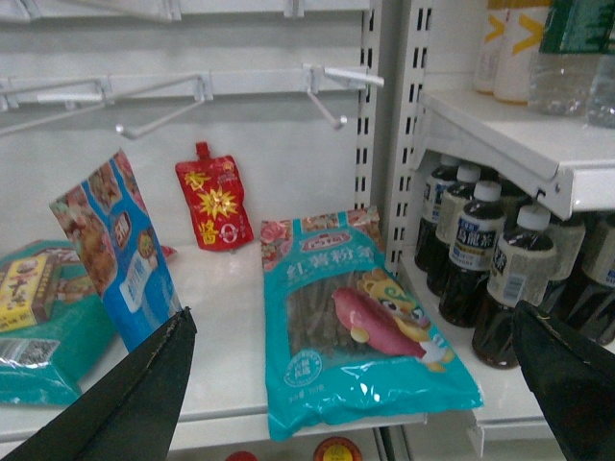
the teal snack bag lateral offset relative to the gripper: Right 0.044 metres
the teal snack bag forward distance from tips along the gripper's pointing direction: 0.241 metres
